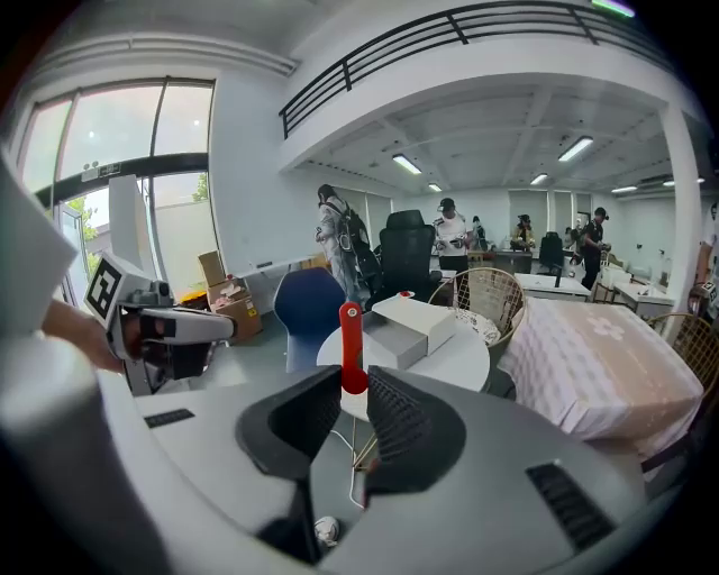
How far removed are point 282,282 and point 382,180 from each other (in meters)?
4.88

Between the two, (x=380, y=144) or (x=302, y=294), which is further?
(x=380, y=144)

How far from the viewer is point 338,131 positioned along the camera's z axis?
5.532ft

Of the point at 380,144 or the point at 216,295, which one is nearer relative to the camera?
the point at 216,295

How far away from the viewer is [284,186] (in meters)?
2.70

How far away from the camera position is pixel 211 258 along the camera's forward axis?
1.77 metres

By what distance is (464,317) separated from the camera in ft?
2.88

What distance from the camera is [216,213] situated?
1.95 metres

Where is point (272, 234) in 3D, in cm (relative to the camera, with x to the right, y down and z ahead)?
(-147.5, -87.9, 266.9)

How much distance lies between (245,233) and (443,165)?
4.56 meters

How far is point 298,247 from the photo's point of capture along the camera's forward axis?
121.38 inches

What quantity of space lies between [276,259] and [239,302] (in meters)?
1.20

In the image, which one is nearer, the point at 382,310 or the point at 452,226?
the point at 382,310

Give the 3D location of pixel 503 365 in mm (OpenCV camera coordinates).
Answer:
(747, 413, 665)

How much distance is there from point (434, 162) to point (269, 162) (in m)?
3.51

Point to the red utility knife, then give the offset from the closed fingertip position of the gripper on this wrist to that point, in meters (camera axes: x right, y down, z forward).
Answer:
(351, 344), offset (0.002, -0.015, 0.000)

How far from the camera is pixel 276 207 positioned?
2655mm

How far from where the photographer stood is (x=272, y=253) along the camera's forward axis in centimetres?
271.1
